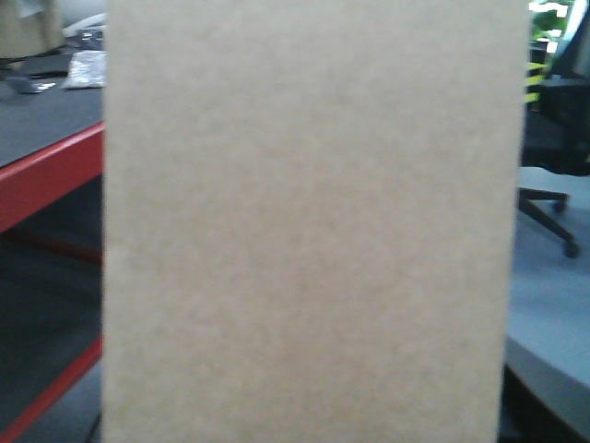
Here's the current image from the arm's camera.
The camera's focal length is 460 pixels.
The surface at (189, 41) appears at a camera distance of 6.3 cm.
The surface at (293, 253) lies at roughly 6.5 cm from the camera.
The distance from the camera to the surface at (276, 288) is 6.6 cm.
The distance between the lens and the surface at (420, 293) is 6.6 cm.
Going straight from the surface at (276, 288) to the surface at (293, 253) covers 0.6 cm.
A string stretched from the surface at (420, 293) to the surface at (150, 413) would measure 4.3 cm.
